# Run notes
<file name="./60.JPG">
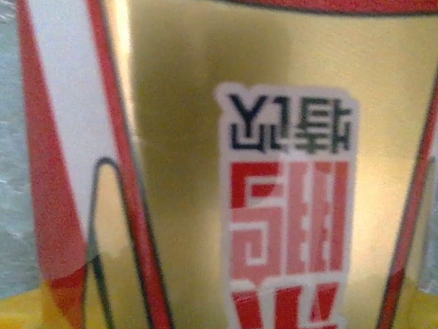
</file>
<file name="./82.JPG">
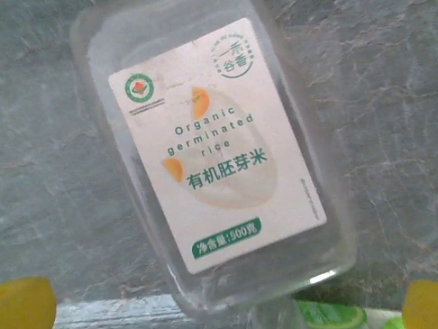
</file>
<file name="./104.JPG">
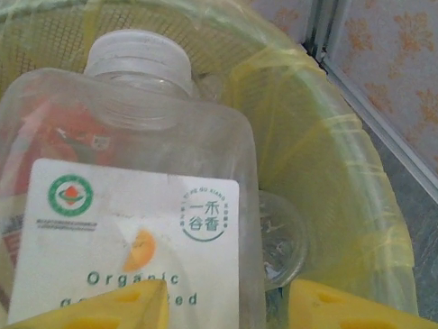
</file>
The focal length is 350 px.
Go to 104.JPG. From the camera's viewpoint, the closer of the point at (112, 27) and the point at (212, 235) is the point at (212, 235).
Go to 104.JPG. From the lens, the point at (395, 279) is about 11.2 centimetres away.
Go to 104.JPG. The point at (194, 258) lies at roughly 12.3 centimetres from the camera.
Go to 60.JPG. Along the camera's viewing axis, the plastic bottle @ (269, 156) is 5.1 centimetres out.
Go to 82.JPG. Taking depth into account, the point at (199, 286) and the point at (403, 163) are 12.8 centimetres apart.
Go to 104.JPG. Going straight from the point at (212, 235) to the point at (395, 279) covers 6.3 centimetres.
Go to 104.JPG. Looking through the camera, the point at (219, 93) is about 20.4 centimetres away.
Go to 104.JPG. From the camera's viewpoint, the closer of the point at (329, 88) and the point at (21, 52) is the point at (329, 88).
